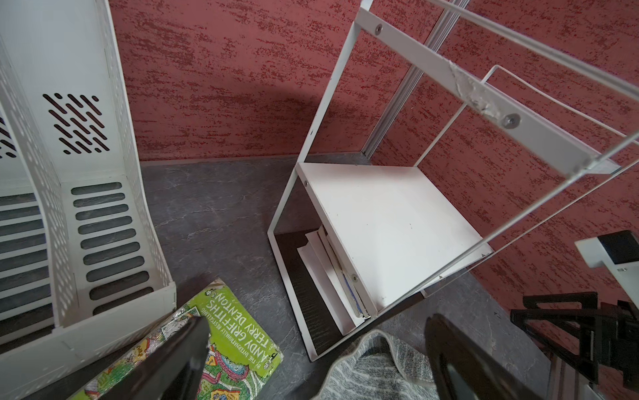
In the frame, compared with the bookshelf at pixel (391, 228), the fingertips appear lower.
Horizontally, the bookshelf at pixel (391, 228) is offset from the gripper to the right.
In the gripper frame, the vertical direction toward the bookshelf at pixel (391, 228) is down.
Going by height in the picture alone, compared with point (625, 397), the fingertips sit higher.
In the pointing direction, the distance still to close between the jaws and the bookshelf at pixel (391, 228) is 18.8 centimeters.
